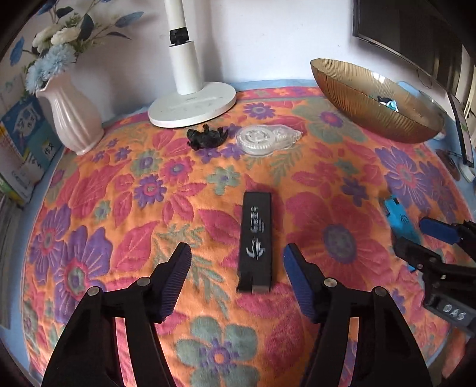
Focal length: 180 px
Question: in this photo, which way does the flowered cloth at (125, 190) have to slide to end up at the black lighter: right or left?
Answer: Right

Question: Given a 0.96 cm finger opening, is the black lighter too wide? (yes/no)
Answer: Yes

